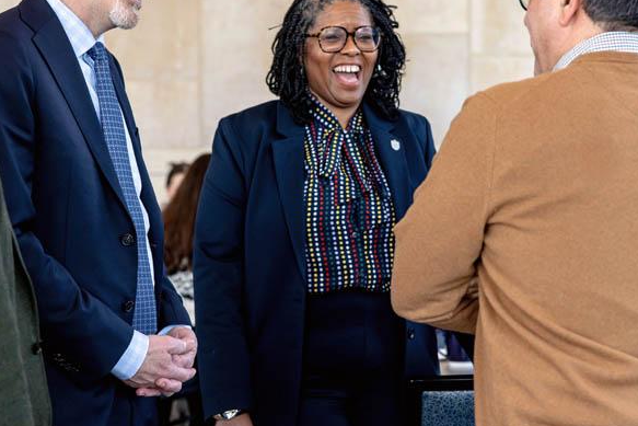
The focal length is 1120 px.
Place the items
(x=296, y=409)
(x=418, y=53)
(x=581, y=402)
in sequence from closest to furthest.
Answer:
(x=581, y=402) → (x=296, y=409) → (x=418, y=53)

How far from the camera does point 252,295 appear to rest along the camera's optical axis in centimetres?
263

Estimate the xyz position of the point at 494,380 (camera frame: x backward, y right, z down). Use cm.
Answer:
(-163, 25, 24)

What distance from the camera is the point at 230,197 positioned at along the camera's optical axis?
2700 millimetres

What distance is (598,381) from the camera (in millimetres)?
1550

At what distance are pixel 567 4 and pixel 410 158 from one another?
111 centimetres

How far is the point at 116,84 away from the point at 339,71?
2.06ft

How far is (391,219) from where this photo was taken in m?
2.63

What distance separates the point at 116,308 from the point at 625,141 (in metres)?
1.03

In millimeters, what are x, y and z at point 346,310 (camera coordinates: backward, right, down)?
(-2560, 62, 221)

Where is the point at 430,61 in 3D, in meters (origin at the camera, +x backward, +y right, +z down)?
(-6.31, 0.63, -0.85)

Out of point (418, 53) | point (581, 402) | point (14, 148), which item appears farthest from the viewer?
point (418, 53)

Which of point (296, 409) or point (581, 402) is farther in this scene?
point (296, 409)

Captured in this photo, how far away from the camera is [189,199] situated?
485 cm

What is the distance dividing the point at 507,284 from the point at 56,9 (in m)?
1.10

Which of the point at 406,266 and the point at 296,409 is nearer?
the point at 406,266

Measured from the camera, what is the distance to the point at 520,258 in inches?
62.2

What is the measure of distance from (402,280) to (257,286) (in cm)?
96

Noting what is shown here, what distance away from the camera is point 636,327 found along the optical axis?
1546mm

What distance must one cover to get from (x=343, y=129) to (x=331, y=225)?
0.95 feet

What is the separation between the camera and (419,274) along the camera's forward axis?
1.68 meters

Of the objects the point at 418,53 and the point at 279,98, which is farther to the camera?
the point at 418,53

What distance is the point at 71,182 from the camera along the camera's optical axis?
6.73ft
